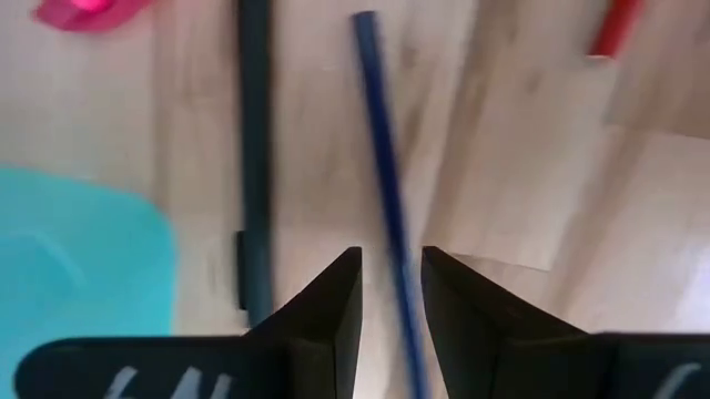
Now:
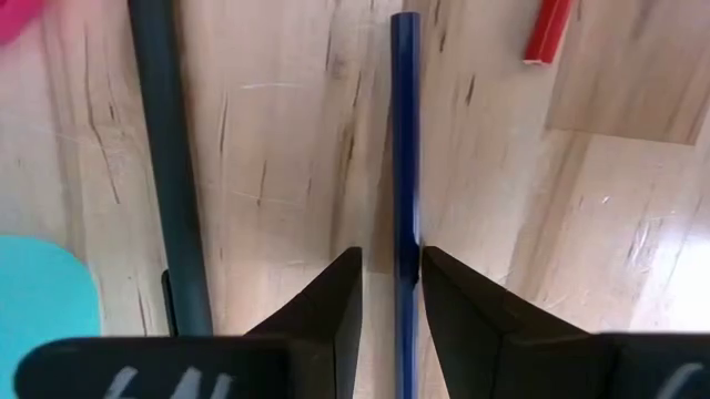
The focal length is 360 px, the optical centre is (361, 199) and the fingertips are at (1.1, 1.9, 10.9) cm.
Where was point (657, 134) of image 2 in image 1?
out of view
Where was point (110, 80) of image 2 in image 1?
[205, 56]
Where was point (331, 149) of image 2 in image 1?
[398, 130]
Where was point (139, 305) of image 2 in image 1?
[214, 260]
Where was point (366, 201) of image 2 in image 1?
[425, 183]
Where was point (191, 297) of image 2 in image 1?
[261, 257]
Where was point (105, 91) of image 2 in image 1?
[200, 66]
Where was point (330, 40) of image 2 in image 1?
[405, 29]
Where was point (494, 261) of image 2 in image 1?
[542, 246]
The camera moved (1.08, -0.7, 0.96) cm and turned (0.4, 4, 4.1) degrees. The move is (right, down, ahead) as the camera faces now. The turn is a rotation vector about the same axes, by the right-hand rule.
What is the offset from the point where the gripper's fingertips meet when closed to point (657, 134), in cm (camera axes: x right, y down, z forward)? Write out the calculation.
Match in image 1: out of view, so can't triangulate
Estimated depth ≈ 10.3 cm
Right of the camera = (x - centre x) × depth / focal length = (657 - 361) × 10.3 / 360 = 8.5 cm
Down from the camera = (y - centre y) × depth / focal length = (134 - 199) × 10.3 / 360 = -1.9 cm
From the fingertips = (right, down, depth) - fingertips = (8.5, -1.9, 10.3) - (1.1, 1.9, 10.9) = (7.4, -3.8, -0.6) cm
Between the fingers? no
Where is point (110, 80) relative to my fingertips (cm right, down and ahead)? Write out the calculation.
Match in image 1: (205, 56)
Lens distortion: small
Corrected for the turn = (205, 56) rotated by (-0.4, -4, -4.1) degrees = (164, 67)
Disparity in x = 164 - 110 = 54 px
Pixels from centre = 164 - 361 = -197 px
Depth = (focal length × move right - pixels from centre × move ahead) / disparity = (360 × 1.08 - (-197) × 0.96) / 54 = (388.8 - (-189.12)) / 54 = 577.92 / 54 = 10.7 cm
Right of the camera ≈ -7.6 cm
Down from the camera ≈ -3.6 cm
From the fingertips = (right, down, depth) - fingertips = (-7.6, -3.6, 10.7) - (1.1, 1.9, 10.9) = (-8.7, -5.5, -0.2) cm
Between the fingers? no
